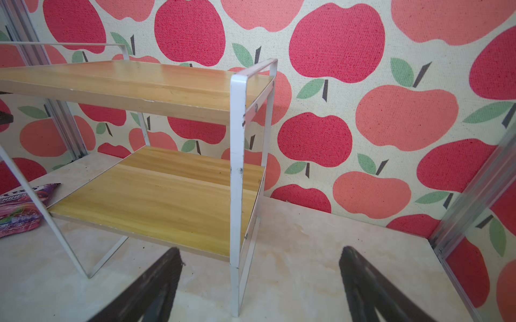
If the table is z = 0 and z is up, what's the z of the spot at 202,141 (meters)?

0.120 metres.

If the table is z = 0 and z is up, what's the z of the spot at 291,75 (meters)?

0.322 metres.

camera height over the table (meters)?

0.379 metres.

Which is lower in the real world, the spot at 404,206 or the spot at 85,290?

The spot at 85,290.

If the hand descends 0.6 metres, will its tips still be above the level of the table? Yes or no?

No.

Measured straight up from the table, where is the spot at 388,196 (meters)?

0.073 metres.

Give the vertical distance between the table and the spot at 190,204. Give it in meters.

0.162 metres.

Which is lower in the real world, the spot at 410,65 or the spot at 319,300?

The spot at 319,300.

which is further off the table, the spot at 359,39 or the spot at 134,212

The spot at 359,39.

